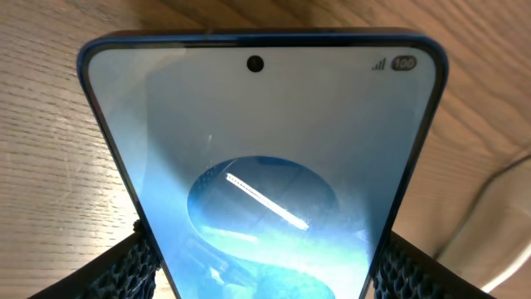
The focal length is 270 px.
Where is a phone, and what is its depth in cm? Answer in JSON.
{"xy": [264, 124], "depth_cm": 5.8}
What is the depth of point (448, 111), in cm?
22.8
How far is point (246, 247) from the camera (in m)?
0.08
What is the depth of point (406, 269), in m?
0.07
